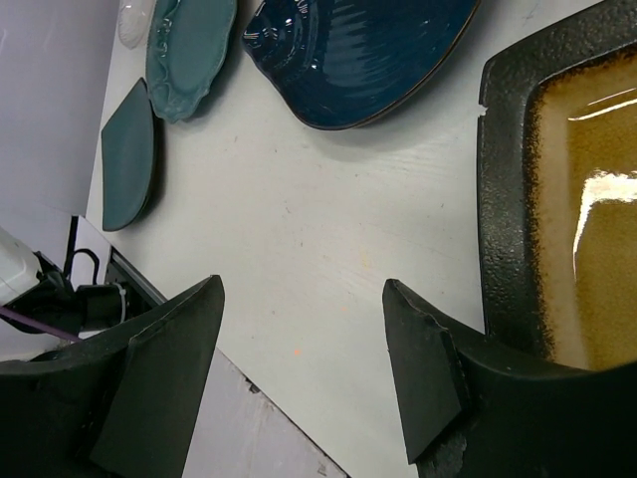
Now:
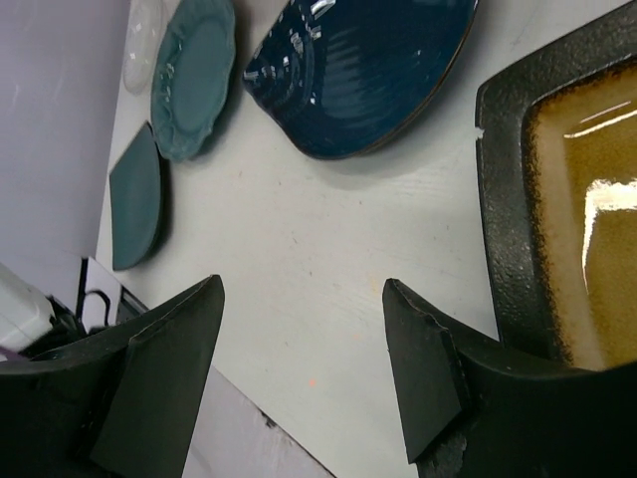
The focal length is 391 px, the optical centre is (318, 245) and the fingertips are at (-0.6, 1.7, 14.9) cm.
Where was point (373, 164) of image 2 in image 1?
[372, 137]
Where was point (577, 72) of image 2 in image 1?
[589, 52]
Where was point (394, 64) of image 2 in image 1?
[400, 32]
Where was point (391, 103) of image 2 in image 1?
[395, 73]
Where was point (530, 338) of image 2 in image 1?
[513, 319]
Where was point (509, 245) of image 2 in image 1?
[502, 227]
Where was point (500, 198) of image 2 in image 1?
[497, 179]
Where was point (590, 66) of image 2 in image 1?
[603, 46]
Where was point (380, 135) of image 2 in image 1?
[381, 107]
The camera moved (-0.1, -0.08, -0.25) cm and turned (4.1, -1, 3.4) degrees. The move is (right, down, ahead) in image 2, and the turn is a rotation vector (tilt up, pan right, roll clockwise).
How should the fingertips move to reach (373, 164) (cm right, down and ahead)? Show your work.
Same point in image 1: (372, 137)
Lens distortion: small
Without the rotation = (372, 137) rotated by (-4.1, 1, -3.4) degrees = (372, 163)
Shift in x = 372 - 373 = -1 px, too small to triangulate
Depth ≈ 27.3 cm
Right of the camera = (x - centre x) × depth / focal length = (373 - 318) × 27.3 / 391 = 3.8 cm
Down from the camera = (y - centre y) × depth / focal length = (164 - 245) × 27.3 / 391 = -5.7 cm
Offset = (right, down, depth) - fingertips = (3.8, -5.7, 27.3) - (-0.6, 1.7, 14.9) = (4.4, -7.4, 12.4) cm
Between the fingers? no
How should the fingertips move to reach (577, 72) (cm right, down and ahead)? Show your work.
Same point in image 1: (589, 52)
Lens distortion: small
Without the rotation = (589, 52) rotated by (-4.1, 1, -3.4) degrees = (579, 68)
Shift in y = 68 - 72 = -4 px, too small to triangulate
Depth ≈ 16.9 cm
Right of the camera ≈ 11.4 cm
Down from the camera ≈ -7.6 cm
Offset = (right, down, depth) - fingertips = (11.4, -7.6, 16.9) - (-0.6, 1.7, 14.9) = (12.0, -9.3, 2.0) cm
Between the fingers? no
